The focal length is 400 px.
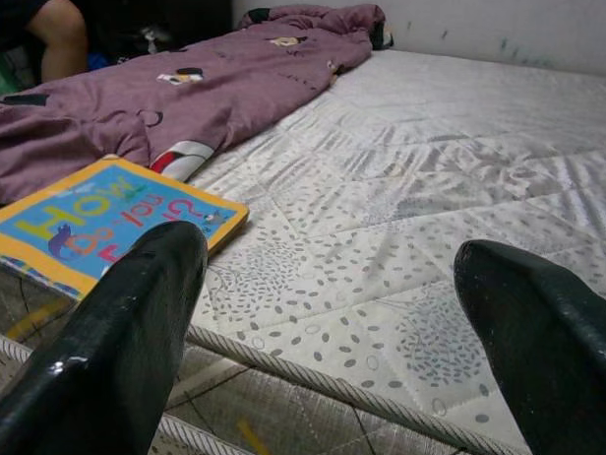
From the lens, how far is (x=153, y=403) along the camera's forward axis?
0.074 m

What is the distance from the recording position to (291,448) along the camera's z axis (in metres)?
0.260

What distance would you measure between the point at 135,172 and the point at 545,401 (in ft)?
1.454

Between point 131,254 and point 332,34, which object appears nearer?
point 131,254

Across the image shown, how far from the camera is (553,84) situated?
1049mm

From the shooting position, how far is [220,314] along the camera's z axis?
0.305 metres

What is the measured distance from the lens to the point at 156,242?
8.3 centimetres

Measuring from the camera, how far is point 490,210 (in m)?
0.457

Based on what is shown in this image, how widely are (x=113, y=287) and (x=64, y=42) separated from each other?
1.304 meters

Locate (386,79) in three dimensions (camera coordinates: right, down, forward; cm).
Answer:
(20.6, -36.9, 98.9)

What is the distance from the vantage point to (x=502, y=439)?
0.760ft

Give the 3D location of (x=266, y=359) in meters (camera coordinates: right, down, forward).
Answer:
(-0.025, 0.091, 0.273)

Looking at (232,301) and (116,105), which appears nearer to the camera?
(232,301)

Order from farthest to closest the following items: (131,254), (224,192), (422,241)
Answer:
1. (224,192)
2. (422,241)
3. (131,254)

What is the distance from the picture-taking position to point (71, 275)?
315 millimetres

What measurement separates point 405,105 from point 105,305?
814 millimetres

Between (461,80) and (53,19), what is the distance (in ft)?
3.543

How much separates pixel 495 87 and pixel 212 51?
71.9 centimetres

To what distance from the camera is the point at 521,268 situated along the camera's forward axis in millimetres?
75

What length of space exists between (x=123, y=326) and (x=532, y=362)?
0.069 m

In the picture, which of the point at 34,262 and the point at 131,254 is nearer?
the point at 131,254

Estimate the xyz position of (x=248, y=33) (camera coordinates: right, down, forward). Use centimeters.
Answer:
(-17.3, -61.1, 125.7)

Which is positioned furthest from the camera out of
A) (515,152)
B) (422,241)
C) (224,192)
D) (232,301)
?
(515,152)
